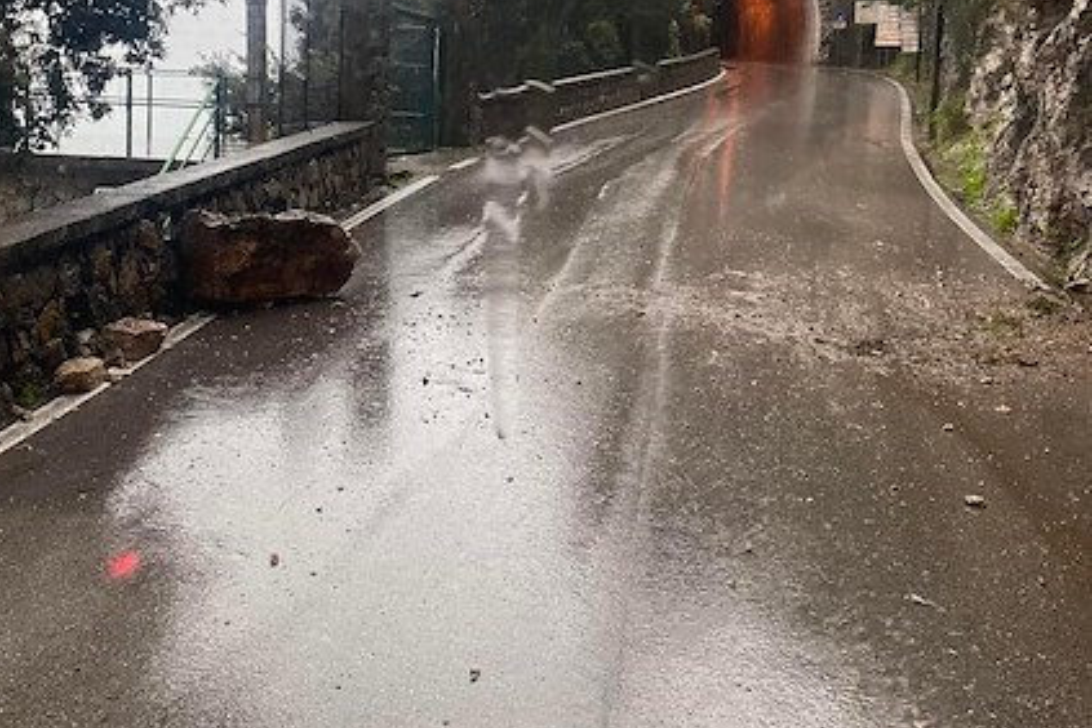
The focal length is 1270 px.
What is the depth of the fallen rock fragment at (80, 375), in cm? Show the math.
Endpoints: (54, 375), (106, 375)
Real size ≈ 28.1 cm
Size in the image = 106 - 54 = 52 px
Depth = focal length × real size / size in the image = 1270 × 28.1 / 52 = 686.3 cm
